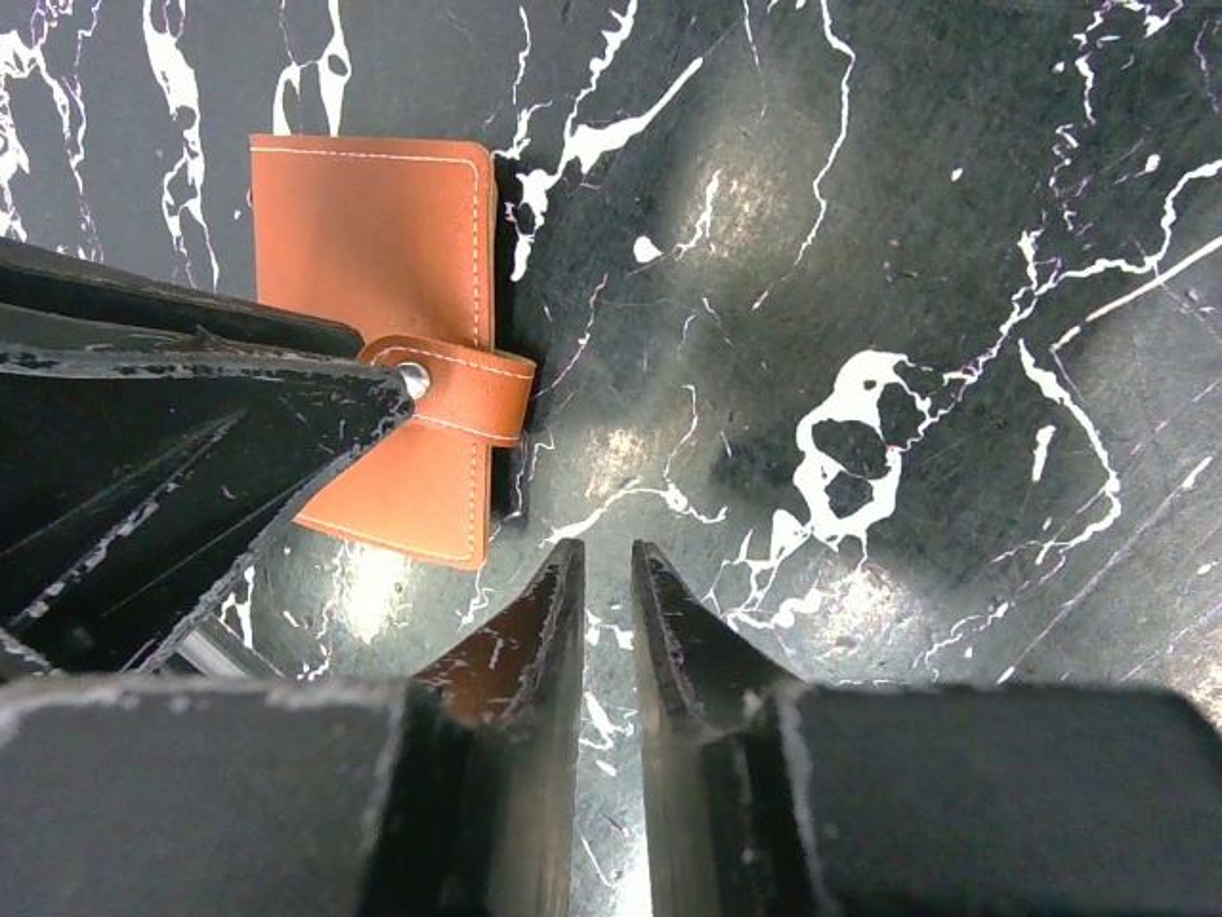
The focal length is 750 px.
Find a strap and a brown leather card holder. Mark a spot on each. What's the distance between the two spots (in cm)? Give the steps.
Strap: pixel (478, 396), depth ~ 17.3 cm
Brown leather card holder: pixel (371, 228), depth ~ 17.8 cm
Gap in the image plane ~ 4.9 cm
Depth gap = 17.8 - 17.3 = 0.5 cm
Distance = sqrt(gap in the image plane**2 + depth gap**2) = sqrt(4.9**2 + 0.5**2) = 4.9 cm
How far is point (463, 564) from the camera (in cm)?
19.5
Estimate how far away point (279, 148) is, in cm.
18.3
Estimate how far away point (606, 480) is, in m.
0.187
